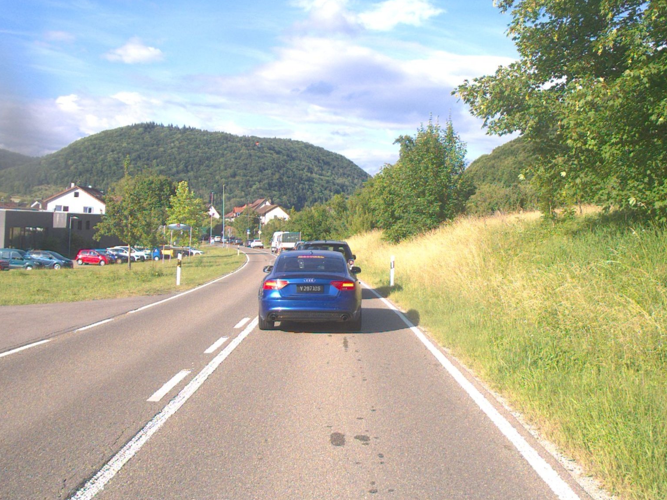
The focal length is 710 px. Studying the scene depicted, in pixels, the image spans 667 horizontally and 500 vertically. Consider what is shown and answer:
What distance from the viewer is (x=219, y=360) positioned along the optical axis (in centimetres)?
933

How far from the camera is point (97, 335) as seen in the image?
38.6 ft

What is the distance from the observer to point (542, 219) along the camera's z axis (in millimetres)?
26191

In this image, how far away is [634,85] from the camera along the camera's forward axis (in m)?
12.9

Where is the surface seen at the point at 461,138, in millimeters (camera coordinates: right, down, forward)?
(8520, -7093, 46613)

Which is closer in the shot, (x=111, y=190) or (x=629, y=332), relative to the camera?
(x=629, y=332)

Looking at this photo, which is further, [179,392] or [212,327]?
[212,327]

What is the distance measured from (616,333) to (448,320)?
16.0 ft

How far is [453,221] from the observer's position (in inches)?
1798

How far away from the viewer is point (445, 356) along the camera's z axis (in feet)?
32.3

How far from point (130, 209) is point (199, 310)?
33426 mm

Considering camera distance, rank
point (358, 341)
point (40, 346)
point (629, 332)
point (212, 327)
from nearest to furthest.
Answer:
point (629, 332), point (40, 346), point (358, 341), point (212, 327)

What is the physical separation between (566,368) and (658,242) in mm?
6832

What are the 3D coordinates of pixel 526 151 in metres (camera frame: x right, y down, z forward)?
(4.96, -2.41, 17.96)

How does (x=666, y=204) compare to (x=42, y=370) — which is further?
(x=666, y=204)

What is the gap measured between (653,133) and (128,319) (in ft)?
37.5

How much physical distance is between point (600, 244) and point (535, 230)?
1064 centimetres

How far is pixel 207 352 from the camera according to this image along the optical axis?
392 inches

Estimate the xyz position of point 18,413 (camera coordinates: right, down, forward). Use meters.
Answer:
(-2.75, 1.36, 6.33)

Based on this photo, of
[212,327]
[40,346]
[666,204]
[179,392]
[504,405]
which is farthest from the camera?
[666,204]

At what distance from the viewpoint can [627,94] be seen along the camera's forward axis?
12.3 metres

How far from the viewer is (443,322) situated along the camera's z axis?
12998 mm

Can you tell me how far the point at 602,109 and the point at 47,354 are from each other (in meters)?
10.6
